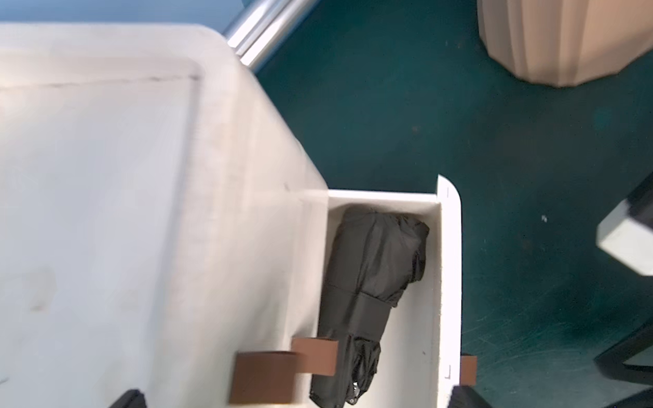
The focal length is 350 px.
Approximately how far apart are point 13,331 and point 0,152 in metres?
0.088

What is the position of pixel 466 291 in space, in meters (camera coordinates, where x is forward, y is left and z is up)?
(0.323, -0.122, -0.071)

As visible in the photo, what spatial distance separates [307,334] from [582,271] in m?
0.232

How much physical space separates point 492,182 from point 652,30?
14.3cm

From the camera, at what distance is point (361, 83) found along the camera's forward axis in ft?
1.239

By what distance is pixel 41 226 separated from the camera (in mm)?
155

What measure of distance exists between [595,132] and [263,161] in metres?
0.307

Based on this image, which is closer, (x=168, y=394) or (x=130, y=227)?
(x=168, y=394)

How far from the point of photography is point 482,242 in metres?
0.327

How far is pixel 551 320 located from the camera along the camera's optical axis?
12.07 inches

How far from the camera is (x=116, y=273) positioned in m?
0.142

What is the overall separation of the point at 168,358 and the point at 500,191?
30.3 centimetres

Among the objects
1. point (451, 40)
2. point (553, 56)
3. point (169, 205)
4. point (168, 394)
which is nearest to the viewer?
point (168, 394)

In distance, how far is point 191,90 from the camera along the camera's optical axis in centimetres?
14.8

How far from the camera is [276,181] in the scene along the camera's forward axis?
18.8cm

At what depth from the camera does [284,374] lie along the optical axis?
16.9 cm

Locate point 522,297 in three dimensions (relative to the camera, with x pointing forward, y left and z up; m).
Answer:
(0.313, -0.164, -0.073)

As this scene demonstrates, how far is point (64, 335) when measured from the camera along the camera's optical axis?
0.141 metres

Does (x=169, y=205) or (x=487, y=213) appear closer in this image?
(x=169, y=205)

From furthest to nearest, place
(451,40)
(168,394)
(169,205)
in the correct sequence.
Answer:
1. (451,40)
2. (169,205)
3. (168,394)

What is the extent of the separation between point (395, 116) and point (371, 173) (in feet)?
0.202

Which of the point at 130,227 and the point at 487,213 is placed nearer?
the point at 130,227

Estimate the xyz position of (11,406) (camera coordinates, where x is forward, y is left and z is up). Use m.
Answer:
(0.140, 0.134, -0.080)
